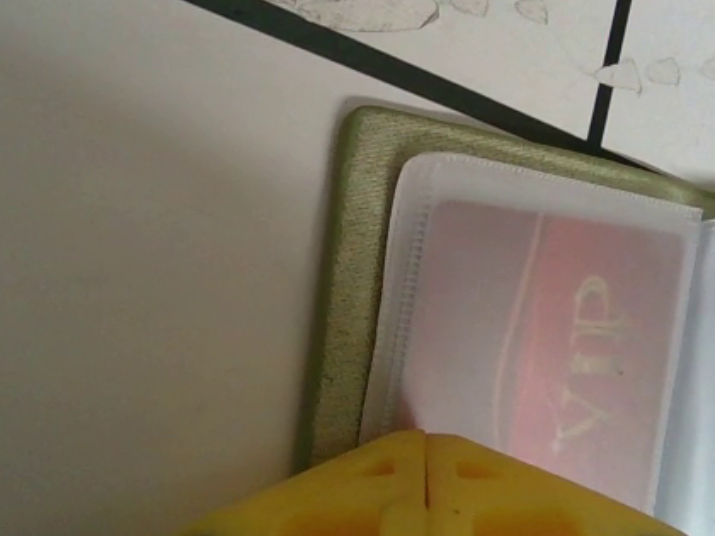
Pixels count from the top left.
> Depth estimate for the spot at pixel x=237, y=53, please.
3.2 inches.
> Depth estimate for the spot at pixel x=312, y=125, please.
3.5 inches.
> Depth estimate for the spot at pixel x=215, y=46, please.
3.2 inches.
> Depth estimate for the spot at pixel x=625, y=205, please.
4.5 inches.
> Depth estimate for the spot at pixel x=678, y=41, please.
4.9 inches.
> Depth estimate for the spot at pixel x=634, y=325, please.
4.7 inches.
